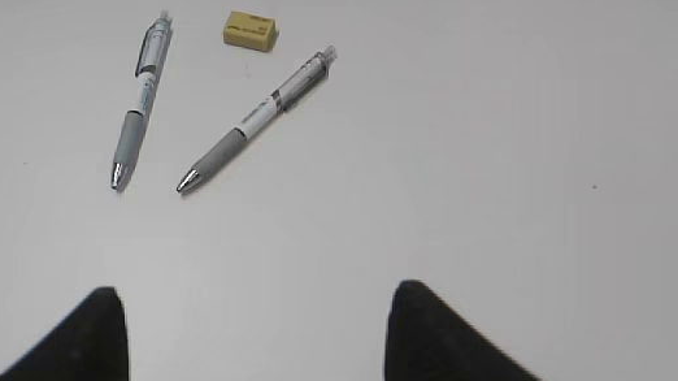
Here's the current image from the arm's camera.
[INFO] jaw tips to the eraser located at (246, 30) forward along the approach axis (millimeters): 343
[INFO] the eraser located at (246, 30) left-right offset relative to the gripper (millimeters; use signs: + is right): -2
